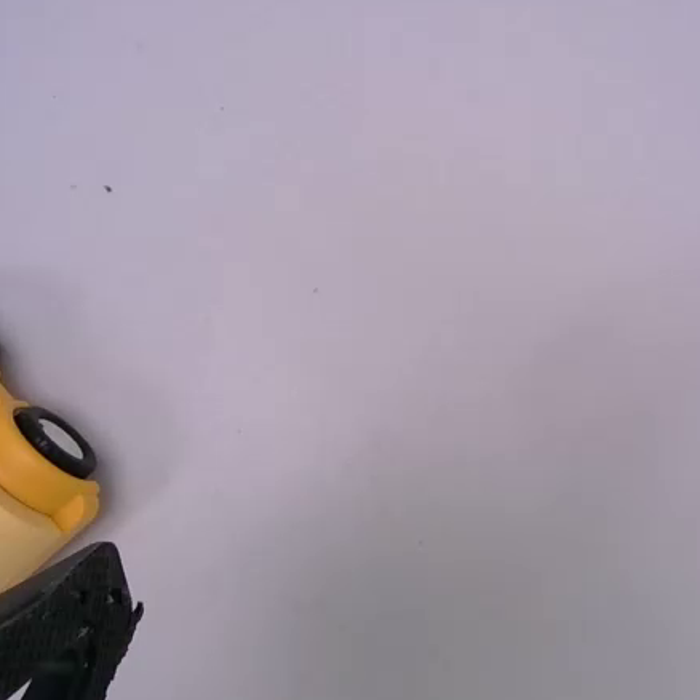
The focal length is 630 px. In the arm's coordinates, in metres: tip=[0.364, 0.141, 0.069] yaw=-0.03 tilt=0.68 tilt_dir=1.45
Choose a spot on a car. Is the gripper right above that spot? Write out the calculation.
Car: at (7, 491)
Going straight down, the gripper lands at: (411, 532)
Gap right in the picture ≈ -0.108 m
Gap up in the picture ≈ 0.013 m
Picture right, in the arm's axes = (cos(yaw), sin(yaw)) = (cos(-0.03), sin(-0.03)) = (1.000, -0.030)
Picture up, in the arm's axes = (-sin(yaw), cos(yaw)) = (0.030, 1.000)
Move = gap right × picture right + gap up × picture up = -0.108 × (1.000, -0.030) + 0.013 × (0.030, 1.000) = (-0.108, 0.016) m
New position = tip + move = (0.364, 0.141) + (-0.108, 0.016) = (0.256, 0.157) m
Length of the move = √((-0.108)² + 0.016²) = 0.109 m
Lined up (within 0.02 m)? 0.109 ≥ 0.02, so no
